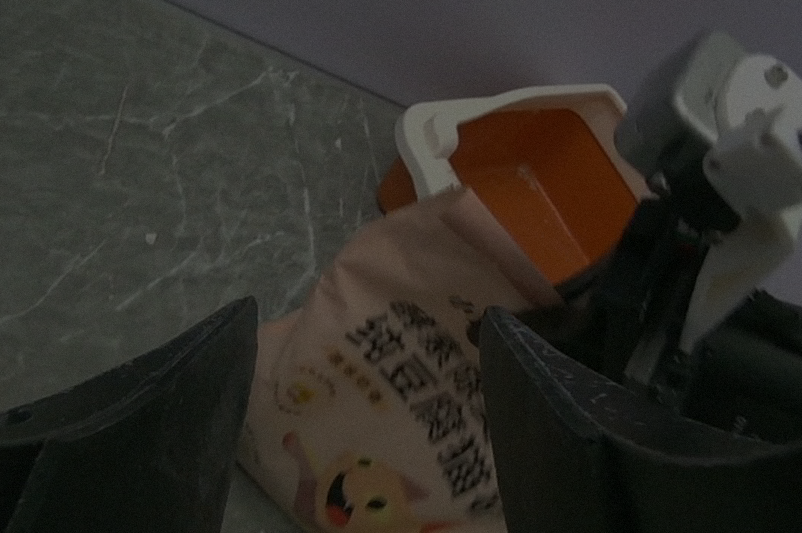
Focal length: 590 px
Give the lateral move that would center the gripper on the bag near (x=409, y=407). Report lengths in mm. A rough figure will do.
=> right: 15 mm
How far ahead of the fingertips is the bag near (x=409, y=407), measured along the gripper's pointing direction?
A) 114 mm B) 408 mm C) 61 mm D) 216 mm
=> C
